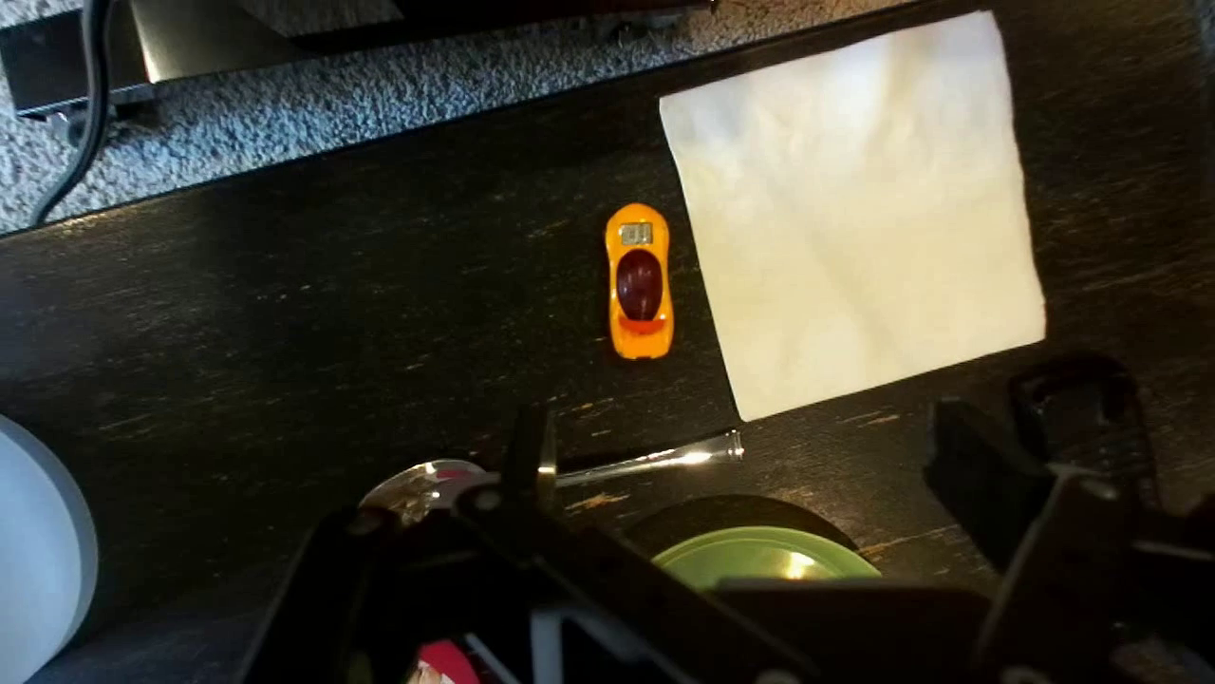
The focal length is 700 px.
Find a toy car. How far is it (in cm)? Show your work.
Pixel: (638, 337)
Edges: (635, 203), (643, 358)
Span in the image = √((643 − 635)² + (358 − 203)²) = 155 px
Real span ≈ 7.4 cm
Distance from the camera = focal length × real span / span in the image = 700 × 7.4 / 155 = 33.4 cm
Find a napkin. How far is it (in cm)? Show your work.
Pixel: (864, 218)
Edges: (824, 52), (908, 376)
Span in the image = √((908 − 824)² + (376 − 52)²) = 335 px
Real span ≈ 16.5 cm
Distance from the camera = focal length × real span / span in the image = 700 × 16.5 / 335 = 34.5 cm
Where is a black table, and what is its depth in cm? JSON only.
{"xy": [331, 332], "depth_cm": 34.6}
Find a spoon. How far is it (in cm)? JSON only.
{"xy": [656, 462], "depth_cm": 35.8}
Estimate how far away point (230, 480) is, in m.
0.355
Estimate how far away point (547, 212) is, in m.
0.341
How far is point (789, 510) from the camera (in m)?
0.365
